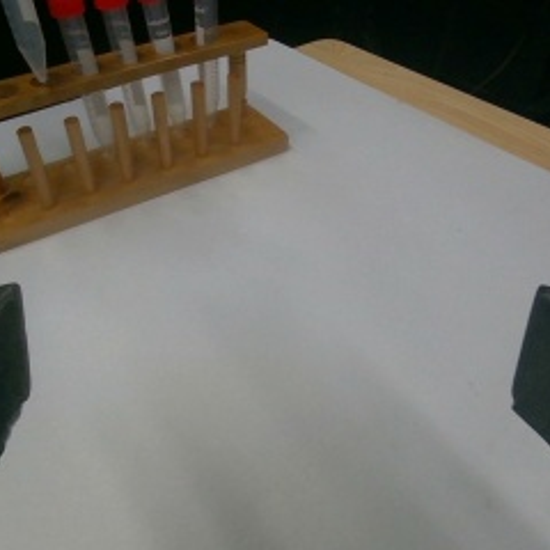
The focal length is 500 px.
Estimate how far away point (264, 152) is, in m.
0.401
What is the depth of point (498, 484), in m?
0.216
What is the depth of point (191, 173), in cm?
37.8
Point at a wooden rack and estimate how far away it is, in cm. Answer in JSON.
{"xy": [69, 189], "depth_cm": 36.3}
